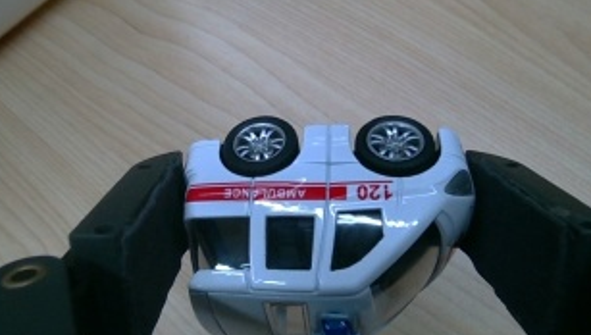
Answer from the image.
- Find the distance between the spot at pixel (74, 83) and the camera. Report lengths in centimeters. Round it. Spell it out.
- twenty centimetres
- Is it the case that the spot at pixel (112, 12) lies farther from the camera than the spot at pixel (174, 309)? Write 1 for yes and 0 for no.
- 1
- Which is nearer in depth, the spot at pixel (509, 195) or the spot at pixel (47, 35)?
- the spot at pixel (509, 195)
